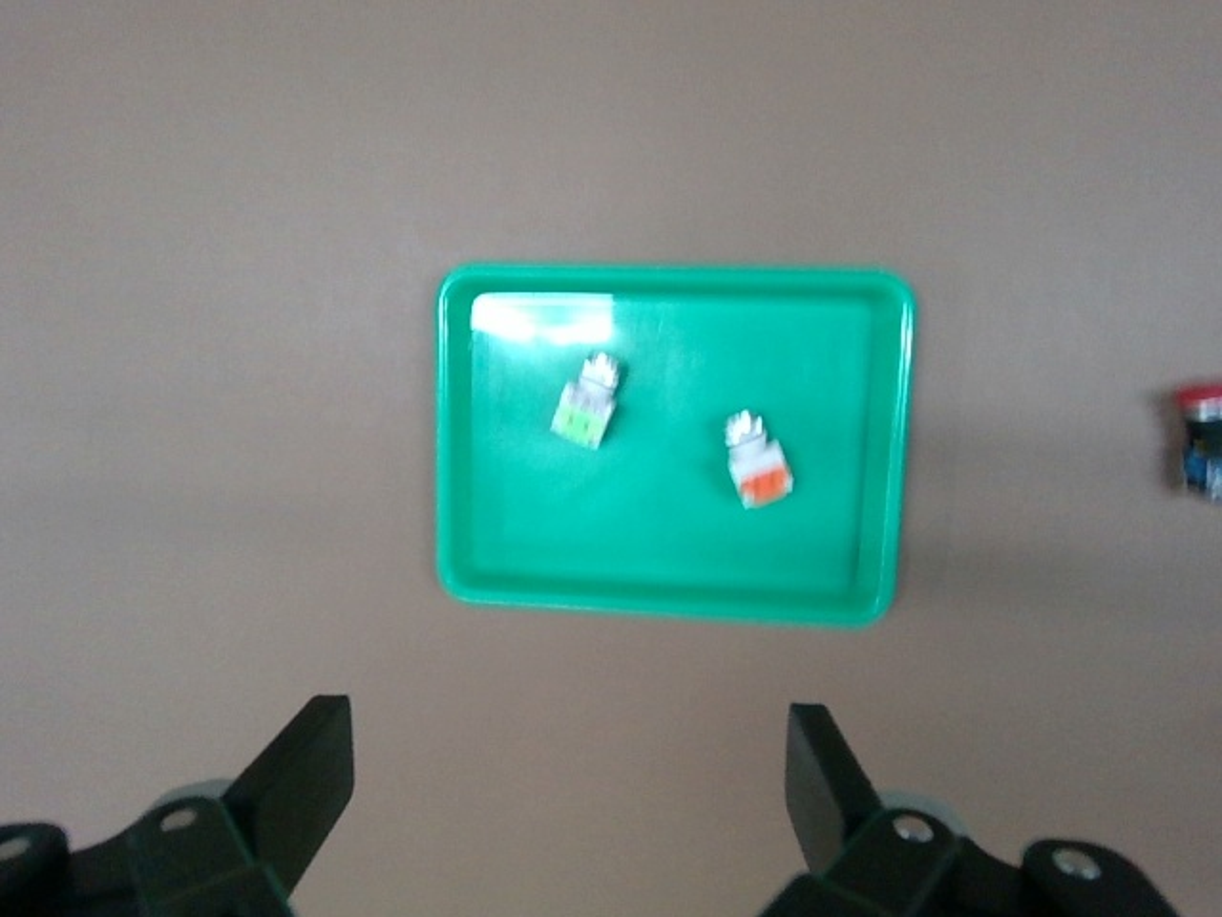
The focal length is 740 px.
camera-to-green tray distance (centimetres):
56.7
the green tray_width (centimetres):
33.6
